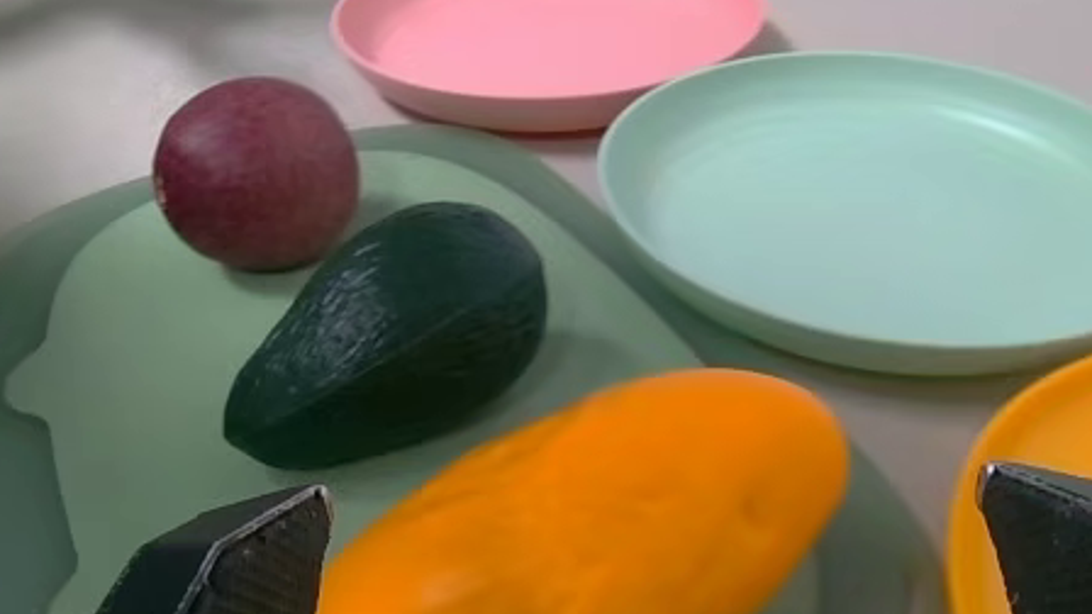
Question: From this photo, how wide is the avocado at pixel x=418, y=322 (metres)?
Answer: I'd put it at 0.050 m.

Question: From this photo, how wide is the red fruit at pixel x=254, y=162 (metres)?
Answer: I'd put it at 0.059 m.

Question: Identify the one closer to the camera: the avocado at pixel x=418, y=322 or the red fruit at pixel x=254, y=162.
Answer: The avocado is closer.

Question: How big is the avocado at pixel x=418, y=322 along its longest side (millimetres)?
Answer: 88 mm end to end.

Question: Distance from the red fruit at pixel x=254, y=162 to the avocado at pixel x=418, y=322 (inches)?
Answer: roughly 3.8 in

